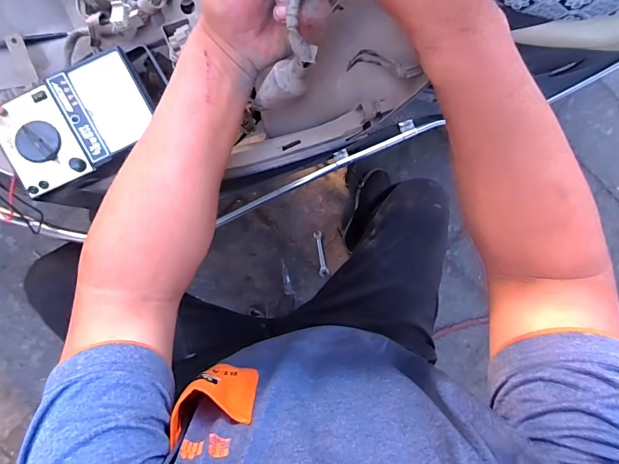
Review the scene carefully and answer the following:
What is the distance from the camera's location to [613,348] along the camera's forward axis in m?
0.271

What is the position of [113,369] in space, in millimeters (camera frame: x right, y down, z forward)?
(-142, 99, 262)

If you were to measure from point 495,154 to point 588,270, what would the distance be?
0.124m

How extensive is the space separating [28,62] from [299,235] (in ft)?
2.567

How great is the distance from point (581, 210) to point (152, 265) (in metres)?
0.358

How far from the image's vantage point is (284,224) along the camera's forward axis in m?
1.122

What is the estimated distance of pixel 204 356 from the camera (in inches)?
22.49

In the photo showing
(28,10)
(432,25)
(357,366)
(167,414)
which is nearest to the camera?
(432,25)

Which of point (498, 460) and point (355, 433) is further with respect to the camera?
point (355, 433)

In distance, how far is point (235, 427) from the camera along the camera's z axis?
282mm

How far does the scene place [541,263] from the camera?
306 millimetres

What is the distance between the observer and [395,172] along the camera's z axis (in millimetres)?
1240

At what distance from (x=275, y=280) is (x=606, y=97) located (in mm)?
1459

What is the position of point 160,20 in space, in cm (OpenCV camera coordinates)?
(-17.9, -25.3, 43.4)

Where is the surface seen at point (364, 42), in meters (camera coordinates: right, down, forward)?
(0.054, -0.185, 0.352)

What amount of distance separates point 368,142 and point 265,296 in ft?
1.742

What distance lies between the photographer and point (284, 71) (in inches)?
12.60

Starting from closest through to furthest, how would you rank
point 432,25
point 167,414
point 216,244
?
1. point 432,25
2. point 167,414
3. point 216,244

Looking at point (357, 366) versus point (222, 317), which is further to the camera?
point (222, 317)

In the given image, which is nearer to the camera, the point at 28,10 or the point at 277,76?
the point at 277,76

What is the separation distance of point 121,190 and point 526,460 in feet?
1.209

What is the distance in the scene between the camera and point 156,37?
1.438 feet

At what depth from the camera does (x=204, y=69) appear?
1.025 ft
